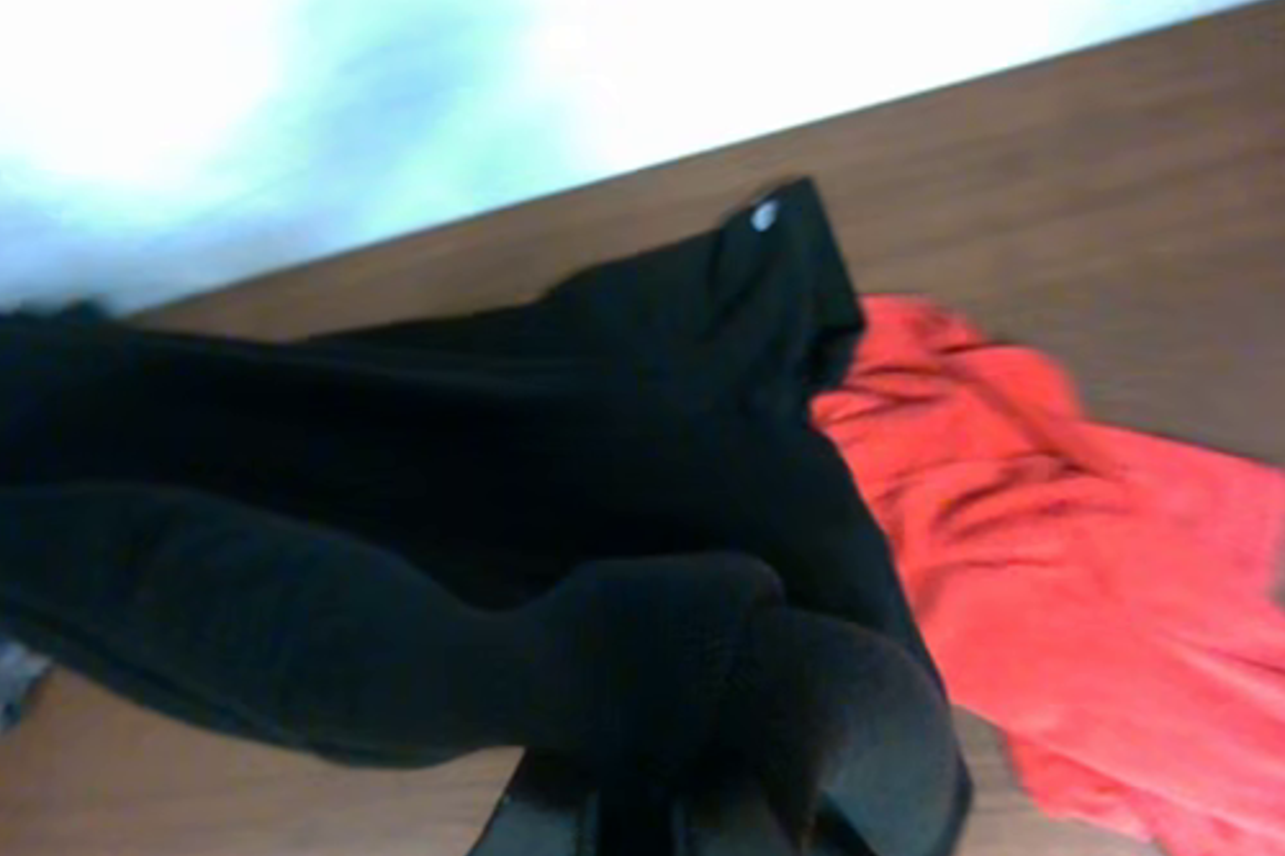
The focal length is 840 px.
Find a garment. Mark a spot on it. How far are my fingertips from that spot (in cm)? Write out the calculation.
Where the fingertips would meet: pixel (628, 730), depth ≈ 9.5 cm
Garment: pixel (1090, 538), depth ≈ 42.7 cm
Ahead = object depth − fingertip depth = 42.7 − 9.5 = 33.2 cm
Right of the fingertips ≈ 23.8 cm
Down from the fingertips ≈ 2.4 cm
Total distance = √(ahead² + right² + down²) = √(33.2² + 23.8² + 2.4²) = 40.9 cm
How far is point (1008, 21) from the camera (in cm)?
48.9
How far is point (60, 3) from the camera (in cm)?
41.8
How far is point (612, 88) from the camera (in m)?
0.516
